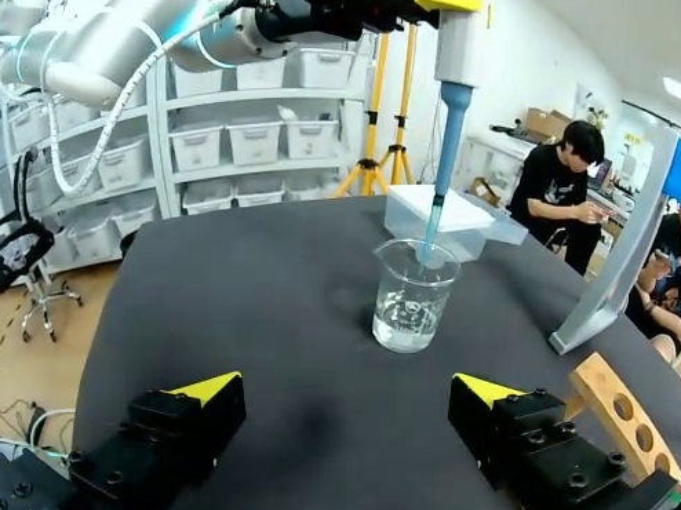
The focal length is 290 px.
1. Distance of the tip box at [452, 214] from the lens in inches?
approx. 13.7 in
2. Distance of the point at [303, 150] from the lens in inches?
approx. 62.7 in
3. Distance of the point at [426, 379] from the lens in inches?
approx. 8.6 in
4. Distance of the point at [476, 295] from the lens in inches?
approx. 12.4 in
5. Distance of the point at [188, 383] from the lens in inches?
approx. 7.7 in
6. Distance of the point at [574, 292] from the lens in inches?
approx. 12.9 in
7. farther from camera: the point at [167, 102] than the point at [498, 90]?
no
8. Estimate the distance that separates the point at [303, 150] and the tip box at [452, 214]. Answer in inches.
approx. 55.3 in
